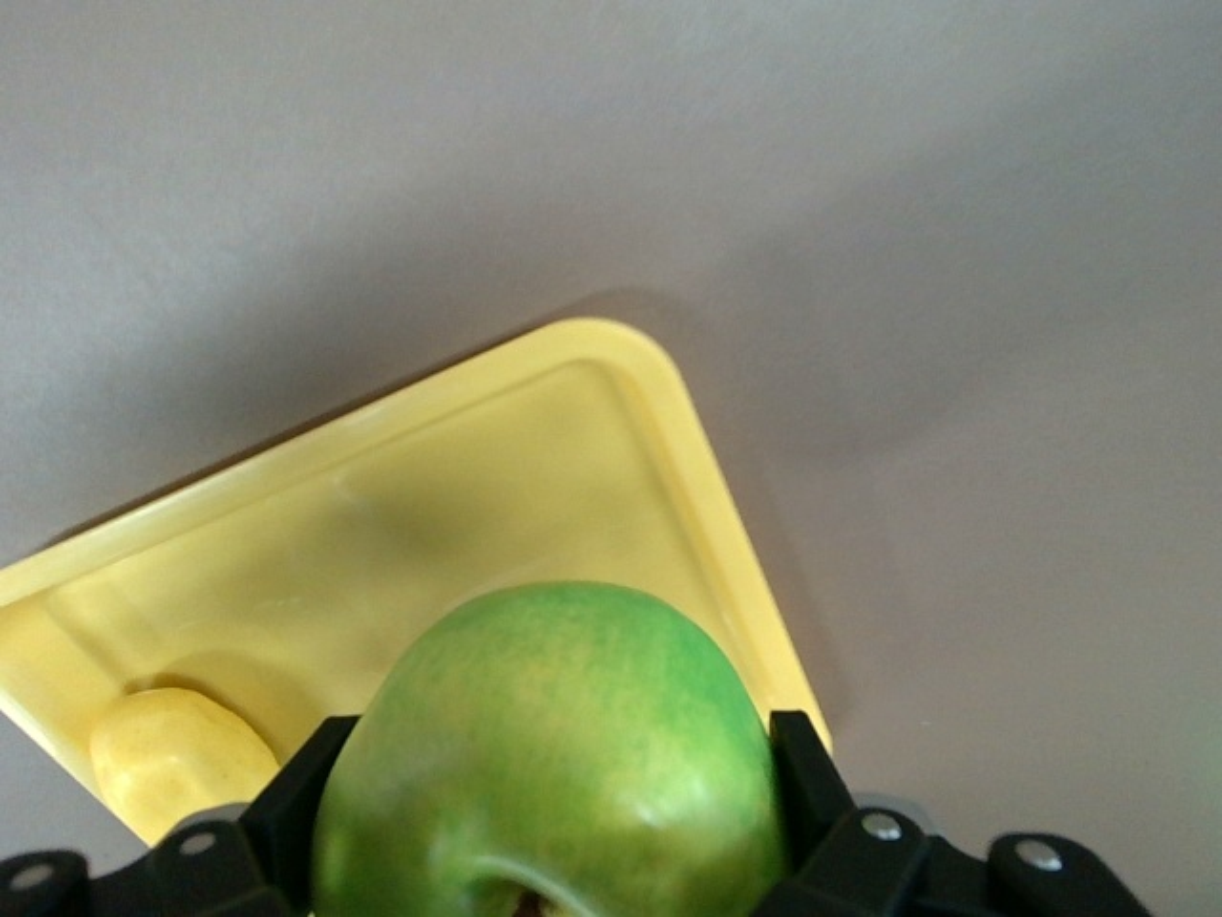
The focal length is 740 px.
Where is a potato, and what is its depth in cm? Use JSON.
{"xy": [172, 755], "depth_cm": 32.4}
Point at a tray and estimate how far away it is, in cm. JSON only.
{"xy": [459, 497], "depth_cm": 30.9}
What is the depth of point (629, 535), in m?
0.318
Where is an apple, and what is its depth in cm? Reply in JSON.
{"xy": [554, 755], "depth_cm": 10.9}
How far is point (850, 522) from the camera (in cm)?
32.3
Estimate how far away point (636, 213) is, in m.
0.267
